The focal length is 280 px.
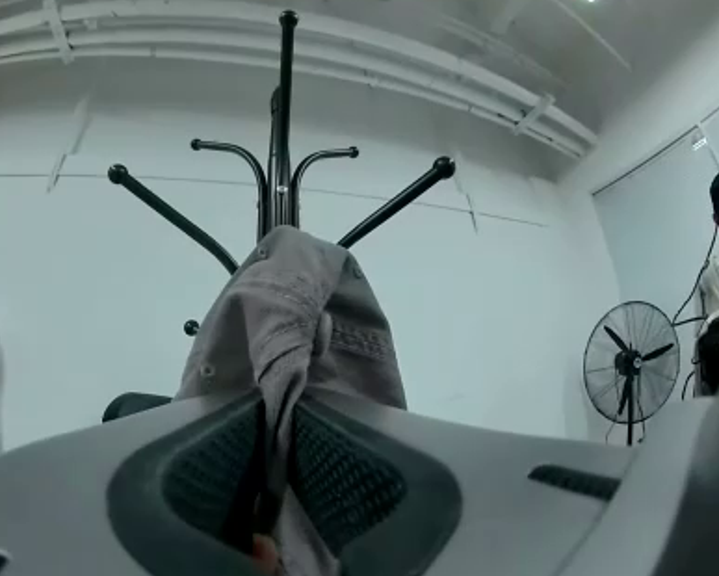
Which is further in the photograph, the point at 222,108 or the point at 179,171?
the point at 222,108

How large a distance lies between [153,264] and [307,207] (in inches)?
32.97

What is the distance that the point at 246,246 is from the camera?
4.101ft

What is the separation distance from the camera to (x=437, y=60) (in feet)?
4.367

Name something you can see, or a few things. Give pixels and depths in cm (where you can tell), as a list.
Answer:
- coat stand (279, 132): 33.9 cm
- grey cap (294, 316)

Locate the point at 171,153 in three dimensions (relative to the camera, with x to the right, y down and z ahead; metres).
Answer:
(-0.988, -0.734, 1.179)

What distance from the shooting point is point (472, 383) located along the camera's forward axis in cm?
160.6

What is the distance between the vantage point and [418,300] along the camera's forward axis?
5.165ft

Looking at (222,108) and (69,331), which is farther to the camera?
(222,108)

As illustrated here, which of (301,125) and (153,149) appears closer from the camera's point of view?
(153,149)

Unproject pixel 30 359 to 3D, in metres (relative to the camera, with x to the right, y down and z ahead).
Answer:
(-1.389, 0.397, 0.695)

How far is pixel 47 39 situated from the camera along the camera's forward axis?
51.8 cm

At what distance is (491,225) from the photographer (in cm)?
198.4

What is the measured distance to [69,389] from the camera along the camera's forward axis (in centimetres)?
77.1

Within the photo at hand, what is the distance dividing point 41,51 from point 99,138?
0.694 m

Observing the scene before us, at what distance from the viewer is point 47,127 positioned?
0.832 m

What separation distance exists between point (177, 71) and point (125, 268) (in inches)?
57.69

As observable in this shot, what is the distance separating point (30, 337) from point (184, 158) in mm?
1217
